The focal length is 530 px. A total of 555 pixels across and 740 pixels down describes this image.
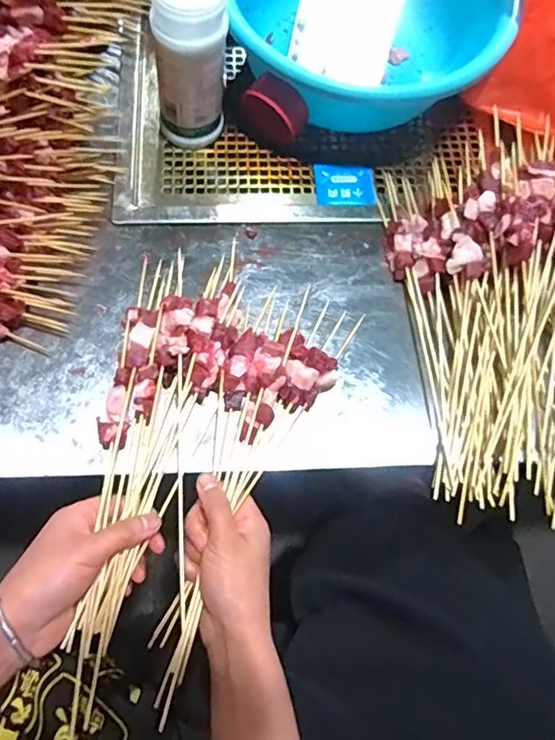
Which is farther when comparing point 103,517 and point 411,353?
point 411,353

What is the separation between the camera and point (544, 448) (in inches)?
17.25

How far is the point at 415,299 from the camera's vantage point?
48.2cm

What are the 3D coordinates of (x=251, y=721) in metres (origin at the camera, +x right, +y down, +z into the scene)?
(-0.017, 0.217, 0.345)

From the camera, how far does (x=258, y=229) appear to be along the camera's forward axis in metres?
0.498

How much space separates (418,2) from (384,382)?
44.5 centimetres

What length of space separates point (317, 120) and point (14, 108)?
0.939 ft

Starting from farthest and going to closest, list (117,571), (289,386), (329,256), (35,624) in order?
(329,256)
(289,386)
(117,571)
(35,624)

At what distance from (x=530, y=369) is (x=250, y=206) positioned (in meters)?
0.291

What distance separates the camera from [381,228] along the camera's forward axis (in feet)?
1.659

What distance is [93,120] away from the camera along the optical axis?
1.487ft

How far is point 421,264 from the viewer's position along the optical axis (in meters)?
0.480

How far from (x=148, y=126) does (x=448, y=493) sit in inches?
17.89

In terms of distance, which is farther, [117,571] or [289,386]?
[289,386]

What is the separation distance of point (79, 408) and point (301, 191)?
11.96 inches

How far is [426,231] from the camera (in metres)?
0.488

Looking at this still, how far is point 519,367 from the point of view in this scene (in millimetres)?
448

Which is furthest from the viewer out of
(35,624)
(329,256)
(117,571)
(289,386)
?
(329,256)

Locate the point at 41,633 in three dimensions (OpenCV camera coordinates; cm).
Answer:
(-15.3, 16.9, 34.8)

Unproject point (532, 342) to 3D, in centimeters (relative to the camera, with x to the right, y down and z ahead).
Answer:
(20.9, -2.4, 44.8)

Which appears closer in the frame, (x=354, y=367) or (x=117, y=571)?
(x=117, y=571)

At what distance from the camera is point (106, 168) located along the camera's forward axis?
1.587ft

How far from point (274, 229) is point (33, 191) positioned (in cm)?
21.5
